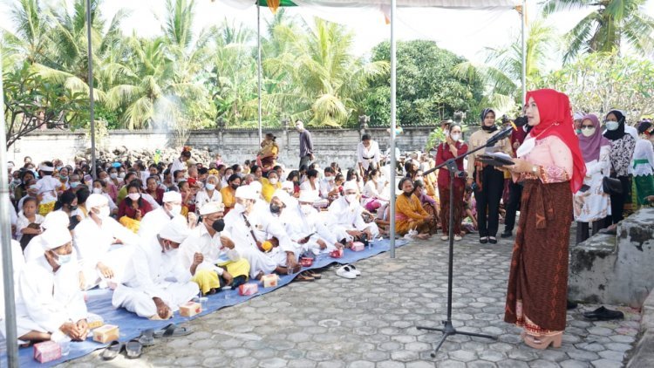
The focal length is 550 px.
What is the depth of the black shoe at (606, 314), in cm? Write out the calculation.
Edges: (583, 314), (623, 313)
Actual size across the view ≈ 32.7 cm
Size in the image = √((623 - 583)² + (314 - 313)²) = 40 px
Distance from the camera = focal length × actual size / size in the image = 550 × 32.7 / 40 = 449.6 cm
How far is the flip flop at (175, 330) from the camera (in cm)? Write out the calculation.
Edges: (153, 334), (192, 331)
Actual size across the view ≈ 30.2 cm
Size in the image = √((192 - 153)² + (334 - 331)²) = 39 px
Distance from the camera = focal length × actual size / size in the image = 550 × 30.2 / 39 = 425.9 cm
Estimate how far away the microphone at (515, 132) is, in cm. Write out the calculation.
Edges: (501, 131), (527, 120)
Actual size across the view ≈ 19.7 cm
Size in the image = √((527 - 501)² + (131 - 120)²) = 28 px
Distance from the camera = focal length × actual size / size in the image = 550 × 19.7 / 28 = 387.0 cm
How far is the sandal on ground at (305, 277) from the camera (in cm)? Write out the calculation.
Edges: (295, 277), (315, 277)
Actual size across the view ≈ 21.4 cm
Size in the image = 315 - 295 = 20 px
Distance from the camera = focal length × actual size / size in the image = 550 × 21.4 / 20 = 588.5 cm
